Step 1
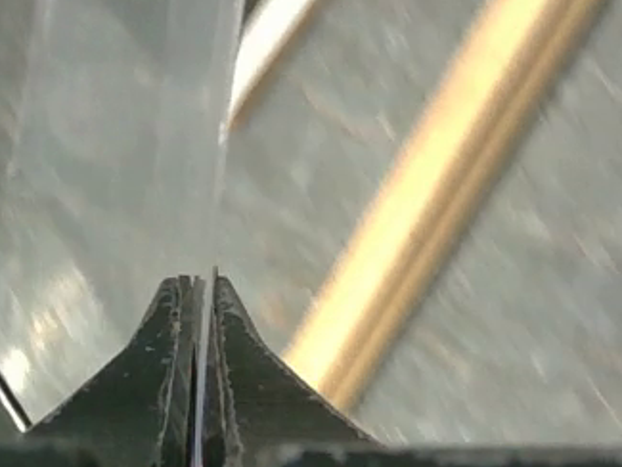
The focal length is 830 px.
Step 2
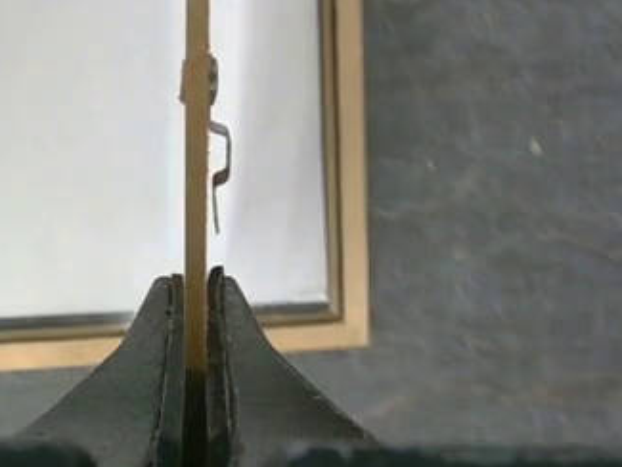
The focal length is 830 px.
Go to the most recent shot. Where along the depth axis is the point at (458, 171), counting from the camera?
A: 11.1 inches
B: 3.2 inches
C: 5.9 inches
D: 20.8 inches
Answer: D
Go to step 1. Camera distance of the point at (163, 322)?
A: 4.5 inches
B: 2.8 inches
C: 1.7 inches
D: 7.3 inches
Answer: A
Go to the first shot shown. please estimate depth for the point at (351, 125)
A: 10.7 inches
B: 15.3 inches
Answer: A
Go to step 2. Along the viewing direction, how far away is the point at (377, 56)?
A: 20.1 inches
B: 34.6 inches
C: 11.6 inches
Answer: A
